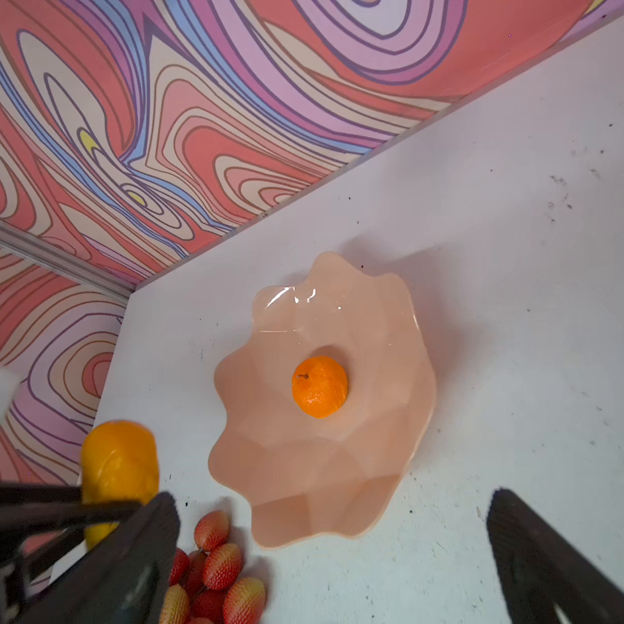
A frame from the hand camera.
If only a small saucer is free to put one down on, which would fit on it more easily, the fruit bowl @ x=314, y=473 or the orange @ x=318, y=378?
the orange
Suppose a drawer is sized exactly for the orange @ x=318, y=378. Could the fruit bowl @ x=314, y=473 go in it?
no
